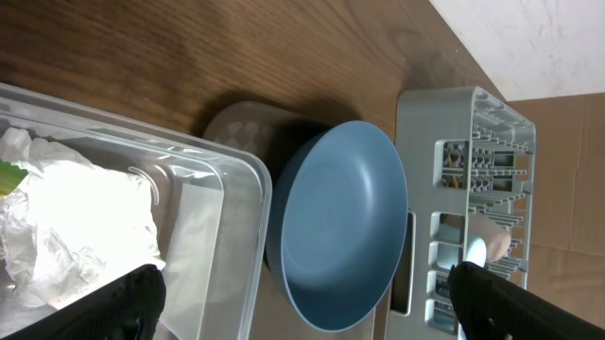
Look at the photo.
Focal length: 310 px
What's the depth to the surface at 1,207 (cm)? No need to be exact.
13cm.

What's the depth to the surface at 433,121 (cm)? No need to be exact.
43cm.

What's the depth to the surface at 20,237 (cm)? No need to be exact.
14cm.

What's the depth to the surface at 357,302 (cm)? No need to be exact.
32cm.

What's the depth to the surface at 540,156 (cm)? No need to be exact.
85cm.

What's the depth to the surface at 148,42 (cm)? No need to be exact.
21cm.

